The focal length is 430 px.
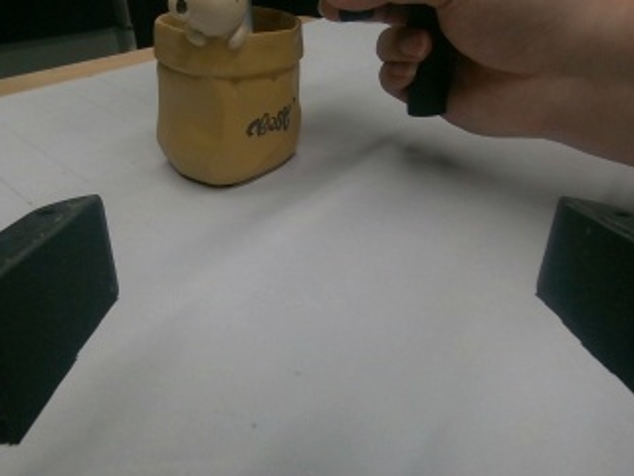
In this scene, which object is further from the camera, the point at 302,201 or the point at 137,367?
the point at 302,201

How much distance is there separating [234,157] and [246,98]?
0.031 meters

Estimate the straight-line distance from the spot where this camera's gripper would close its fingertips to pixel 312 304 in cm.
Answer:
7.5

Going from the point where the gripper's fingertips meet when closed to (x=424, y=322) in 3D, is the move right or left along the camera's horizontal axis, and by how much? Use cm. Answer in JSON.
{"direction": "right", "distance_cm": 4.1}

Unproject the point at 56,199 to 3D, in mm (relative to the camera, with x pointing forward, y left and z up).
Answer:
(219, 136, 20)

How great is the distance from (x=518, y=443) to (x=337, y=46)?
1.418ft

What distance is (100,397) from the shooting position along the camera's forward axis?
0.449ft

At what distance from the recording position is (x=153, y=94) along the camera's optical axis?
13.19 inches

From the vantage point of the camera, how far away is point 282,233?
0.688ft

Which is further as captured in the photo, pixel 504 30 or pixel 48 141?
pixel 48 141

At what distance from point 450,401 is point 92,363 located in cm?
12.4

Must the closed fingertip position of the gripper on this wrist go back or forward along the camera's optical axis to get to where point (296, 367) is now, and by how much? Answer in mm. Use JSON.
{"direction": "forward", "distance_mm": 44}

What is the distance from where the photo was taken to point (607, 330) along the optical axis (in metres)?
0.072

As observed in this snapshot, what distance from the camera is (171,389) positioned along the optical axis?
0.141m

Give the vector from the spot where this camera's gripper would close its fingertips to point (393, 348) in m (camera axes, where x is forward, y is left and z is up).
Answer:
(0.054, -0.027, -0.046)

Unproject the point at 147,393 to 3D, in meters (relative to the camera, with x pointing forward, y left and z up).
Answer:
(0.139, 0.056, -0.051)

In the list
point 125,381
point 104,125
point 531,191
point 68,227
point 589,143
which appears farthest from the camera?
point 104,125

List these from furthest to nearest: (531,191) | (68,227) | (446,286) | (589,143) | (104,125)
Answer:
(104,125), (531,191), (589,143), (446,286), (68,227)

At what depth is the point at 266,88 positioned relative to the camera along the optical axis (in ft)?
0.709

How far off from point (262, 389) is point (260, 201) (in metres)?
0.112

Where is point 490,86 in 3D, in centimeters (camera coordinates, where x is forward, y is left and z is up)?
(22.8, -9.1, 8.0)

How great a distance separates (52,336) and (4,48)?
173.6 cm

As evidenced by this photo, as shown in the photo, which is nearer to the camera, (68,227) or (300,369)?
(68,227)

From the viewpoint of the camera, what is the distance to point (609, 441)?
0.139 meters

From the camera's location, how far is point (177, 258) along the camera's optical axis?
19.0cm

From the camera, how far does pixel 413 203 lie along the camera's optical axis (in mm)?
239

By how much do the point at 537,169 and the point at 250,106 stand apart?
18.9 cm
